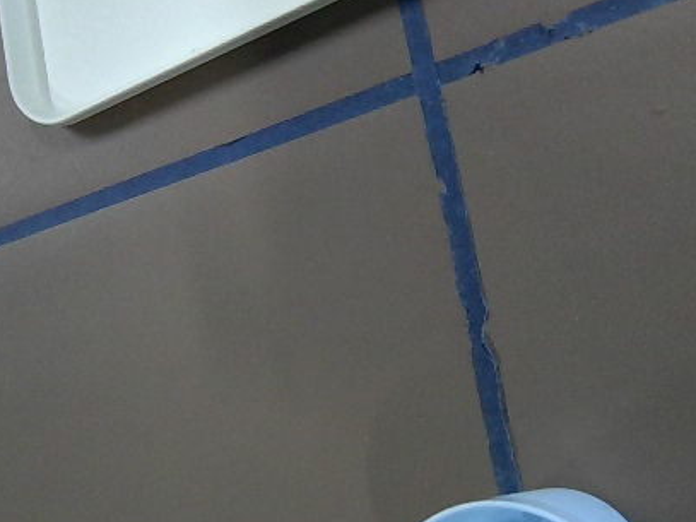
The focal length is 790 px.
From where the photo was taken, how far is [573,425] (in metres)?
0.283

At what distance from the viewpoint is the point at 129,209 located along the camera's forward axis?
0.385 metres

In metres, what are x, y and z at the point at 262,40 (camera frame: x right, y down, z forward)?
(-0.038, -0.099, 0.358)

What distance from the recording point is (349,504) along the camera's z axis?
320 millimetres

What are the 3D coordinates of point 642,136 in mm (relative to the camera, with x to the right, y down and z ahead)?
(104, -44, 281)

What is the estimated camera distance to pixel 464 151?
0.310 m

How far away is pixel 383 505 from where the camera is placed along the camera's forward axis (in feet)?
1.027

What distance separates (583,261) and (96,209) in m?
0.238

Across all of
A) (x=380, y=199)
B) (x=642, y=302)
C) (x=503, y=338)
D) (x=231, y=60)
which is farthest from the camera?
(x=231, y=60)

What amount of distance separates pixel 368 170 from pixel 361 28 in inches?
2.38

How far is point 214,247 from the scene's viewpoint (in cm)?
36.0

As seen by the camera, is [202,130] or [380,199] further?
[202,130]

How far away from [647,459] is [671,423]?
0.049ft

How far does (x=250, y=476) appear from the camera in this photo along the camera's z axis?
1.123 ft

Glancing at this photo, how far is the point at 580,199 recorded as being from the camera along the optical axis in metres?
0.289

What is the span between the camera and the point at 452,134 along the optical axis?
0.313 m

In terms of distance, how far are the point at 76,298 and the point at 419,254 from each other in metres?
0.185

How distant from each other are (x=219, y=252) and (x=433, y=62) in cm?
12.6

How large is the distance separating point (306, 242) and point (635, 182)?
0.439 feet

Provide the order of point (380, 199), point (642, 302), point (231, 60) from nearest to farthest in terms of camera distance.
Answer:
point (642, 302) < point (380, 199) < point (231, 60)

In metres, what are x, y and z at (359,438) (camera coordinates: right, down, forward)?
(0.005, 0.073, 0.320)

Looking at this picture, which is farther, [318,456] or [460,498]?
[318,456]

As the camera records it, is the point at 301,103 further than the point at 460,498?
Yes
